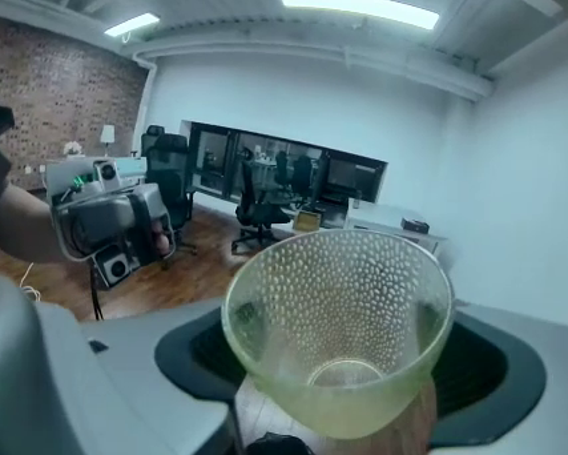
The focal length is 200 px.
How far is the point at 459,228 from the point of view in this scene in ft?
4.622

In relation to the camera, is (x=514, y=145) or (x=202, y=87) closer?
(x=514, y=145)

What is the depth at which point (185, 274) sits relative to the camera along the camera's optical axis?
1693 mm

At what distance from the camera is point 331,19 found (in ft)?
4.701

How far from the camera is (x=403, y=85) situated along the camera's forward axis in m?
1.660

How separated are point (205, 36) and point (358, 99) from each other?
1919 mm

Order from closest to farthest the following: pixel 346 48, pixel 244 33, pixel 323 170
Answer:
1. pixel 346 48
2. pixel 244 33
3. pixel 323 170

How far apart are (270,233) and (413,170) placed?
181.9 centimetres

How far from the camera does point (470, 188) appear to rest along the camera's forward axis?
129.2cm

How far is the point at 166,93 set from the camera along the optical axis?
285.3cm

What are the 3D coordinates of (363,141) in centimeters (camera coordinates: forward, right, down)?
(206.4, 89.5, -99.5)

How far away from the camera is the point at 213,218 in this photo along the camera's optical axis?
291.0 cm

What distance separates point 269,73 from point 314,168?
1.391 meters

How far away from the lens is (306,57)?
196.6cm

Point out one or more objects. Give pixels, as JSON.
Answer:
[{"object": "cup", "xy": [337, 313]}]

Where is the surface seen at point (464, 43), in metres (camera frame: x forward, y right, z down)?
(0.918, 1.612, -1.753)

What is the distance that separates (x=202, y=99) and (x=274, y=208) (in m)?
2.119
